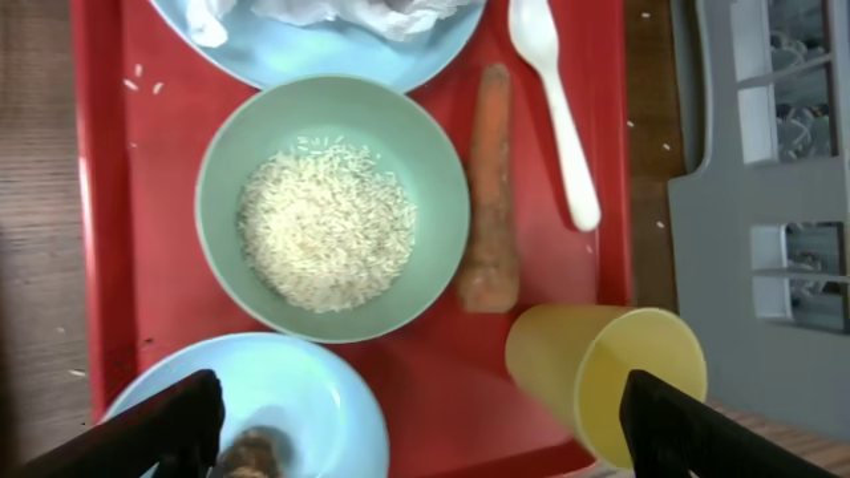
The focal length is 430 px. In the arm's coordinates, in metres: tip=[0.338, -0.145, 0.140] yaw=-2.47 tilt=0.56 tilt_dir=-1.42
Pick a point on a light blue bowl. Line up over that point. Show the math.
Light blue bowl: at (306, 397)
Spot straight below the gripper: (349, 315)
Gap right in the picture: about -0.019 m
Gap up in the picture: about -0.045 m
Picture right, in the arm's axes = (cos(yaw), sin(yaw)) = (cos(-2.47), sin(-2.47)) = (-0.783, -0.622)
Picture up, in the arm's axes = (-sin(yaw), cos(yaw)) = (0.622, -0.783)
Move = gap right * picture right + gap up * picture up = -0.019 * (-0.783, -0.622) + (-0.045) * (0.622, -0.783) = (-0.013, 0.047) m
Goal = tip + move = (0.338, -0.145) + (-0.013, 0.047) = (0.325, -0.098) m
Length of the move = sqrt((-0.013)^2 + 0.047^2) = 0.049 m
Lined up to begin with (within 0.02 m)? 0.049 >= 0.02, so no
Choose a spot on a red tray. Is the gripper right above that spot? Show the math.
Red tray: at (105, 199)
Spot straight below the gripper: (349, 315)
Gap right in the picture: about -0.109 m
Gap up in the picture: about 0.054 m
Picture right, in the arm's axes = (cos(yaw), sin(yaw)) = (cos(-2.47), sin(-2.47)) = (-0.783, -0.622)
Picture up, in the arm's axes = (-sin(yaw), cos(yaw)) = (0.622, -0.783)
Move = gap right * picture right + gap up * picture up = -0.109 * (-0.783, -0.622) + 0.054 * (0.622, -0.783) = (0.119, 0.026) m
Goal = tip + move = (0.338, -0.145) + (0.119, 0.026) = (0.457, -0.119) m
Length of the move = sqrt(0.119^2 + 0.026^2) = 0.122 m
Lined up (within 0.02 m)? 0.122 >= 0.02, so no
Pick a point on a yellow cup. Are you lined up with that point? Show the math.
Yellow cup: at (611, 372)
Spot straight below the gripper: (349, 315)
Gap right in the picture: about 0.131 m
Gap up in the picture: about -0.030 m
Picture right, in the arm's axes = (cos(yaw), sin(yaw)) = (cos(-2.47), sin(-2.47)) = (-0.783, -0.622)
Picture up, in the arm's axes = (-sin(yaw), cos(yaw)) = (0.622, -0.783)
Move = gap right * picture right + gap up * picture up = 0.131 * (-0.783, -0.622) + (-0.030) * (0.622, -0.783) = (-0.121, -0.058) m
Goal = tip + move = (0.338, -0.145) + (-0.121, -0.058) = (0.217, -0.203) m
Length of the move = sqrt((-0.121)^2 + (-0.058)^2) = 0.134 m
Lined up (within 0.02 m)? 0.134 >= 0.02, so no
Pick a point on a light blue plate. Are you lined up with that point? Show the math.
Light blue plate: at (319, 60)
Spot straight below the gripper: (349, 315)
Gap right in the picture: about -0.015 m
Gap up in the picture: about 0.133 m
Picture right, in the arm's axes = (cos(yaw), sin(yaw)) = (cos(-2.47), sin(-2.47)) = (-0.783, -0.622)
Picture up, in the arm's axes = (-sin(yaw), cos(yaw)) = (0.622, -0.783)
Move = gap right * picture right + gap up * picture up = -0.015 * (-0.783, -0.622) + 0.133 * (0.622, -0.783) = (0.094, -0.095) m
Goal = tip + move = (0.338, -0.145) + (0.094, -0.095) = (0.432, -0.240) m
Length of the move = sqrt(0.094^2 + (-0.095)^2) = 0.134 m
Lined up (within 0.02 m)? 0.134 >= 0.02, so no
